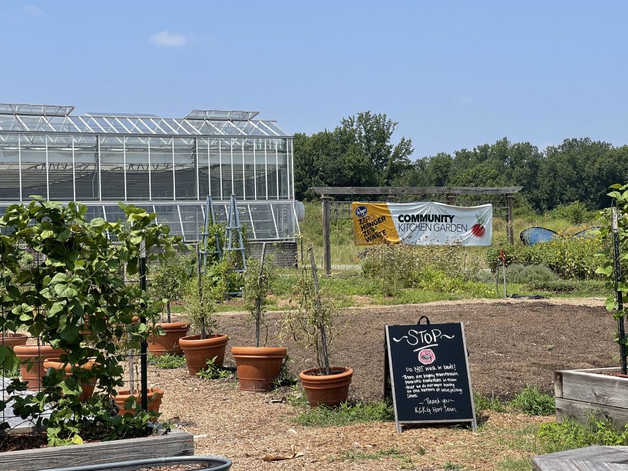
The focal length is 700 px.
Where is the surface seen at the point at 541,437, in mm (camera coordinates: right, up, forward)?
(1643, -1459, 5081)

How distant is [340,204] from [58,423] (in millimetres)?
15169

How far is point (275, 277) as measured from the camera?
31.3 ft

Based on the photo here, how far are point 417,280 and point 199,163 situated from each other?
10.7m

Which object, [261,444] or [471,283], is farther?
[471,283]

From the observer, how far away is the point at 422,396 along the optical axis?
5757mm

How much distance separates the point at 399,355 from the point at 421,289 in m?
10.5

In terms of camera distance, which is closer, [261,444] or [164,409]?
[261,444]

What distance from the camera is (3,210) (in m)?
22.6

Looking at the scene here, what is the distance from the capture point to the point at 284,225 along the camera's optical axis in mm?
24750

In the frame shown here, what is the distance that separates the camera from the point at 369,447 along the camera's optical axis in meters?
5.11

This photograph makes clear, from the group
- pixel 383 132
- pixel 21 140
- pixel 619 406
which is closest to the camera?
pixel 619 406

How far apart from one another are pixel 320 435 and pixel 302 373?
0.96 meters

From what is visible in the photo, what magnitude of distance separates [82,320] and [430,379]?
9.97 feet

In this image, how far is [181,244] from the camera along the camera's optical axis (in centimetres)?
454

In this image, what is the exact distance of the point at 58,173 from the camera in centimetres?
2338

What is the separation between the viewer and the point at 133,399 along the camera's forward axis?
4.18m

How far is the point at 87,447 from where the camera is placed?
147 inches

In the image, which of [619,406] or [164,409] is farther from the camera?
[164,409]

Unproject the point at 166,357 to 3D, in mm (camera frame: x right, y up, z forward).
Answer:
(-1938, -1612, 9251)

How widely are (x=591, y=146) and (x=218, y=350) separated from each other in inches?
3127

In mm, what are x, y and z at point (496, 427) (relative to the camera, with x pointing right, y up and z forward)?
(1454, -1530, 5585)

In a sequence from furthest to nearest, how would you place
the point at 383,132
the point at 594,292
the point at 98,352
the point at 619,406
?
1. the point at 383,132
2. the point at 594,292
3. the point at 619,406
4. the point at 98,352
